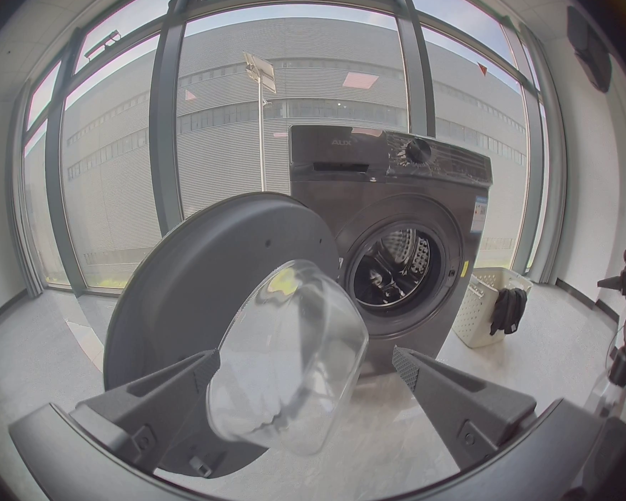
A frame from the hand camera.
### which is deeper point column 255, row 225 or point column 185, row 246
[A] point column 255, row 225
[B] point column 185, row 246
A

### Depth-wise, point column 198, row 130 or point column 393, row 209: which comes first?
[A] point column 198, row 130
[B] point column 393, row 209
B

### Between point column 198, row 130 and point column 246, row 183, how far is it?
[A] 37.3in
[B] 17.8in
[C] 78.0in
B

